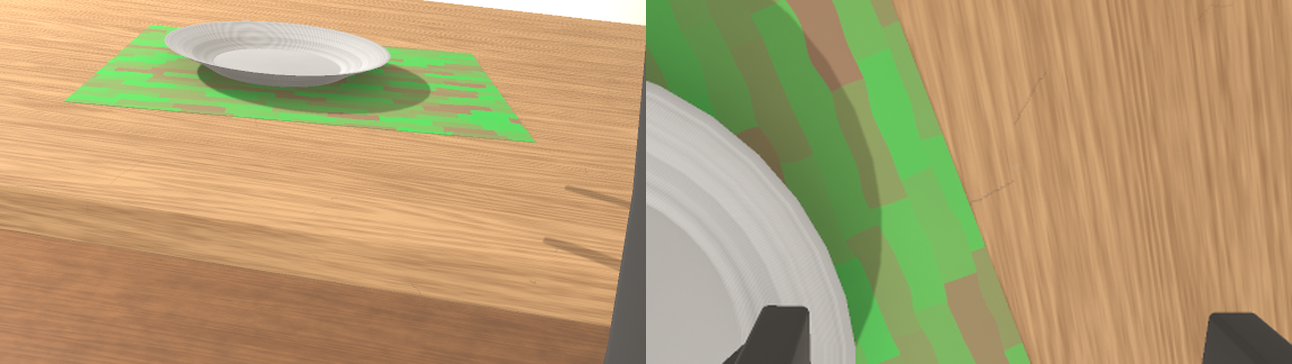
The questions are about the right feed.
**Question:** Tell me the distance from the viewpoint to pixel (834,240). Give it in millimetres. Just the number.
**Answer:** 230

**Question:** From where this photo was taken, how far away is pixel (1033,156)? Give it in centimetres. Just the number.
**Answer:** 22.9

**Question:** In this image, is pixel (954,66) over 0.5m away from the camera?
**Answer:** No

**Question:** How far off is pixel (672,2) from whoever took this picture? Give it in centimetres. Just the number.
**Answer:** 20.5

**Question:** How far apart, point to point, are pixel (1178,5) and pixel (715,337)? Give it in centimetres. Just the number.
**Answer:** 20.6

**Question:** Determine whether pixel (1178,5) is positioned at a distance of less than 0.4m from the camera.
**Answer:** Yes

